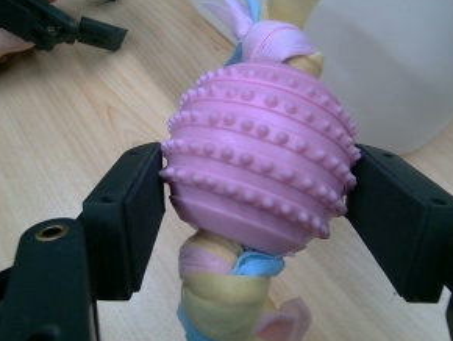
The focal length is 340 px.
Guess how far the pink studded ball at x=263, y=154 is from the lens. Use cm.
The depth is 7.8 centimeters.
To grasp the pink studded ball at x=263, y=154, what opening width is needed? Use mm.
Around 54 millimeters, I'd say.
